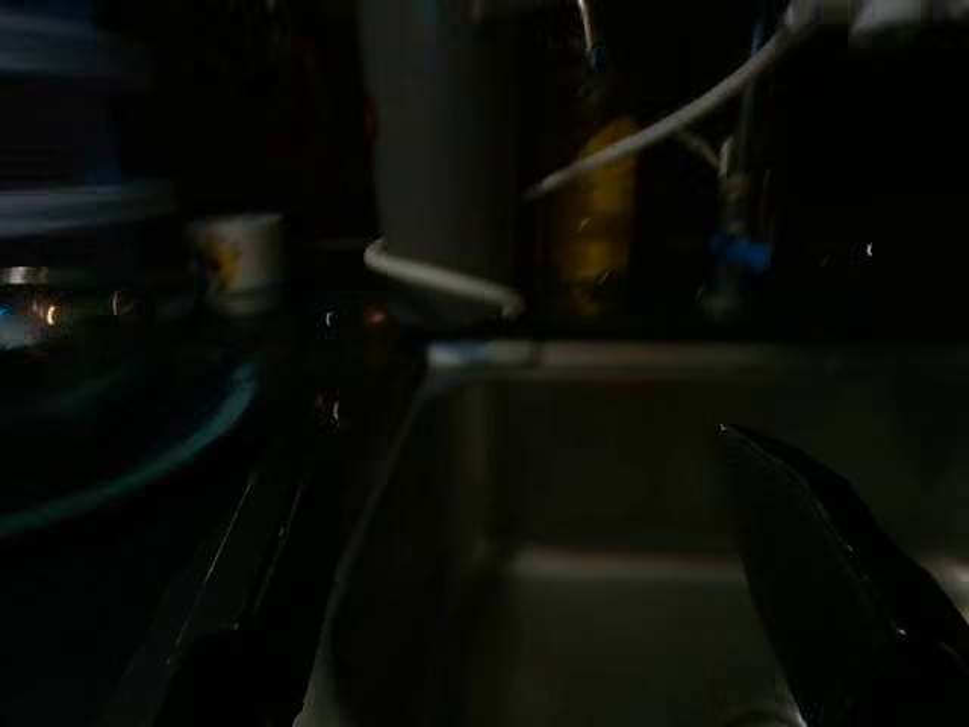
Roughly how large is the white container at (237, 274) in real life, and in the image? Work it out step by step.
True size ~ 8.5 cm
Edge pixels: (235, 216), (239, 314)
Size in the image = sqrt((239 - 235)**2 + (314 - 216)**2) = 98 px
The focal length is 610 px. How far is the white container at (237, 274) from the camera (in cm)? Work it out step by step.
Depth = focal length * true size / size in the image = 610 * 8.5 / 98 = 52.9 cm
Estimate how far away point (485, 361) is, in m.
0.49
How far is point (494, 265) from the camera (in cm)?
48.6
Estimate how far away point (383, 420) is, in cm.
37.4
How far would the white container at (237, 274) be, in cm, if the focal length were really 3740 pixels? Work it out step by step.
Depth = focal length * true size / size in the image = 3740 * 8.5 / 98 = 324.4 cm
